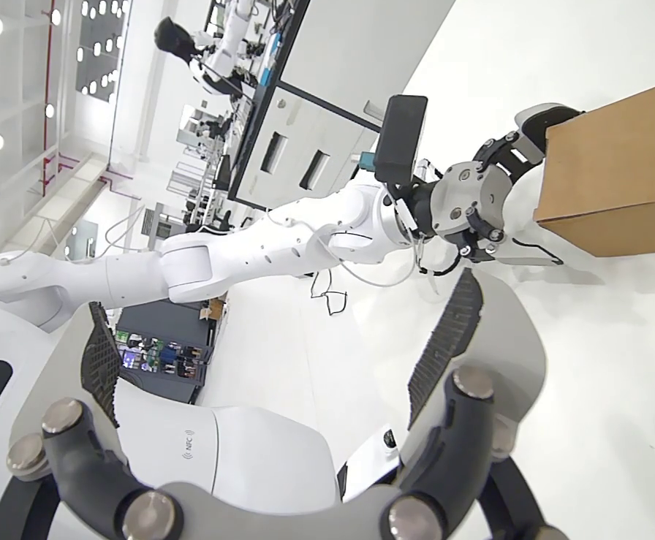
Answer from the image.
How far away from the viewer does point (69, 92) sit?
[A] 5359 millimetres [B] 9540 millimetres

A

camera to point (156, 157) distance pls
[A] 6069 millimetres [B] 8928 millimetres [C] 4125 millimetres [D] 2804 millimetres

A

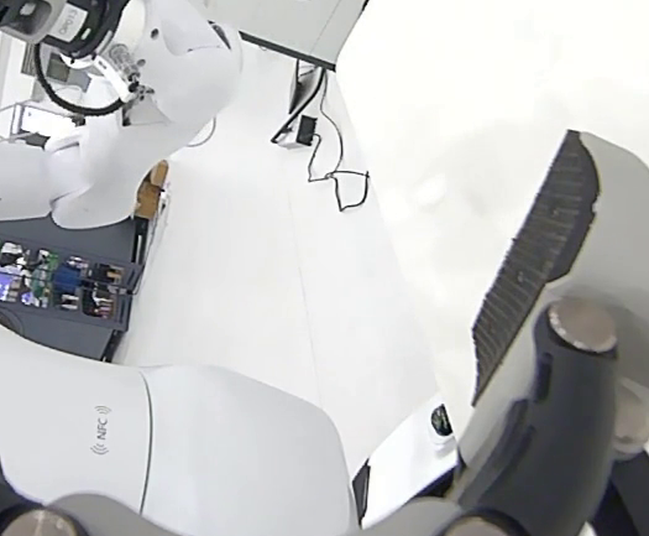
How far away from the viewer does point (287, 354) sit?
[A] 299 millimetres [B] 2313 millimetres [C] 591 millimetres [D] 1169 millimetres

B

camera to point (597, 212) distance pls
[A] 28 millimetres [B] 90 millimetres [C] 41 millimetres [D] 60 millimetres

B

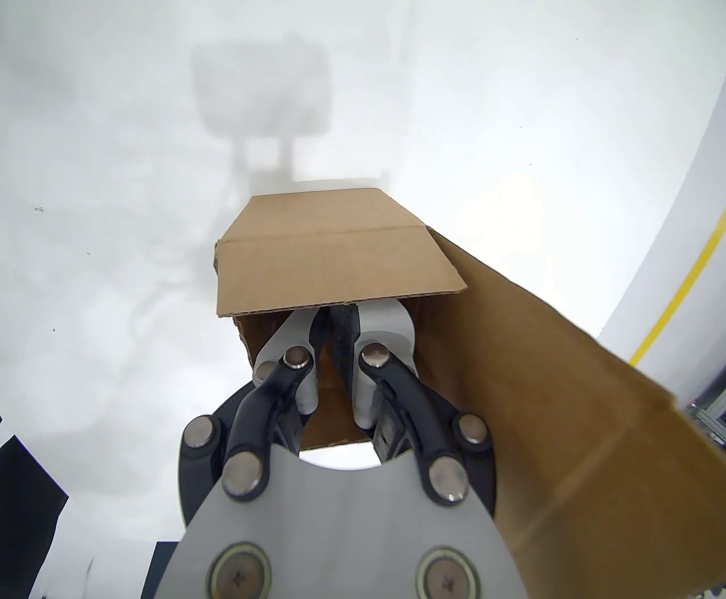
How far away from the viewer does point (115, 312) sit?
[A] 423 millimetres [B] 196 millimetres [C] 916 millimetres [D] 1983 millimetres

B

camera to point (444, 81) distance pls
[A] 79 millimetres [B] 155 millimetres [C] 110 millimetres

B

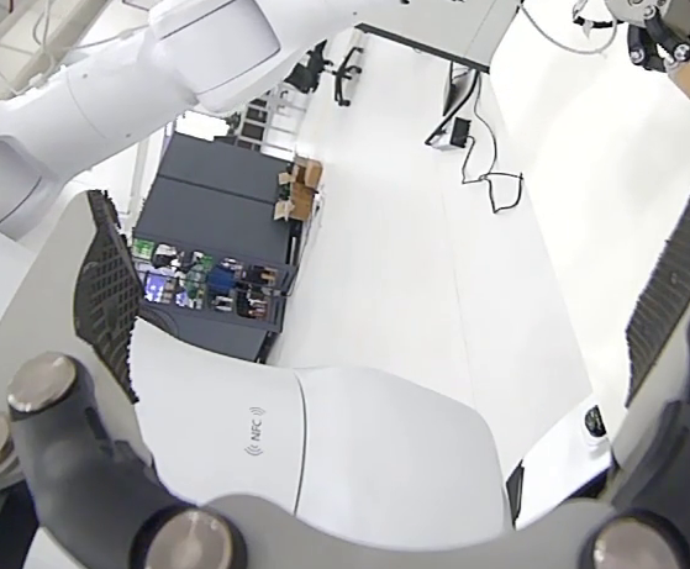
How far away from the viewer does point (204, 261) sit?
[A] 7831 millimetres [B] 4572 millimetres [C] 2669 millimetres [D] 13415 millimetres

B

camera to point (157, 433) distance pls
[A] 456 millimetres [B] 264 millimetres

A

